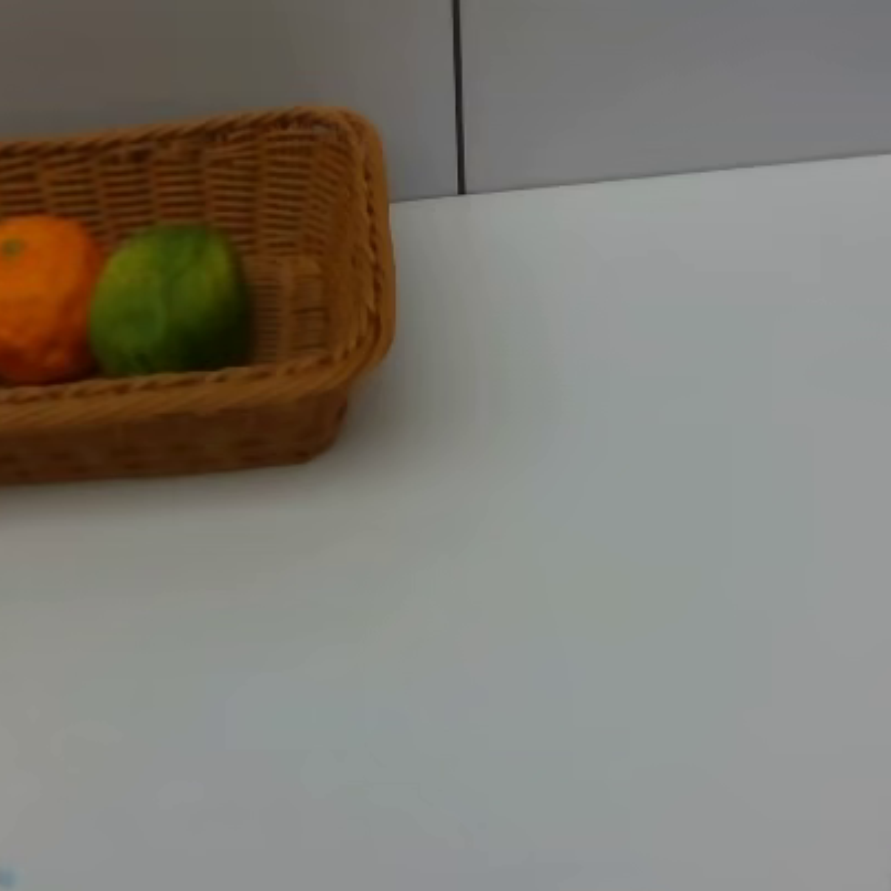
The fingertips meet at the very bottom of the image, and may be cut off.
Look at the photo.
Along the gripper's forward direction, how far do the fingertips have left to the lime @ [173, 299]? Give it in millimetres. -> 416 millimeters
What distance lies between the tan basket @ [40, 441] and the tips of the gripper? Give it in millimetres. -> 416 millimeters
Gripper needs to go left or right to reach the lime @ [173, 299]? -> left
